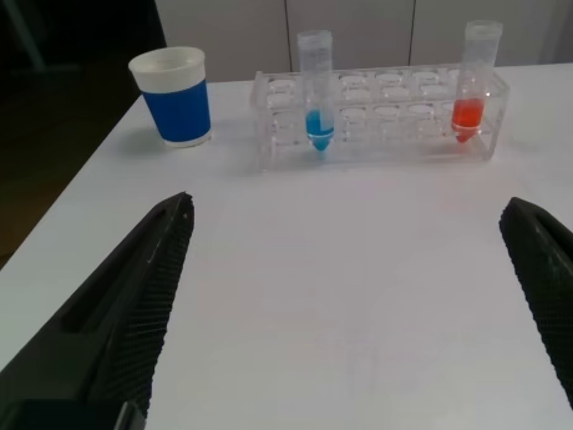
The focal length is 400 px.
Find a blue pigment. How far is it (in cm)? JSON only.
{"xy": [320, 136], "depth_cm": 39.7}
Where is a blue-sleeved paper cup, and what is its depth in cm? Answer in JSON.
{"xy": [179, 124], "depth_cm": 44.0}
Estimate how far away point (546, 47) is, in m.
1.047
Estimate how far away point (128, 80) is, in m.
2.650
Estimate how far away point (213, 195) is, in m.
0.390
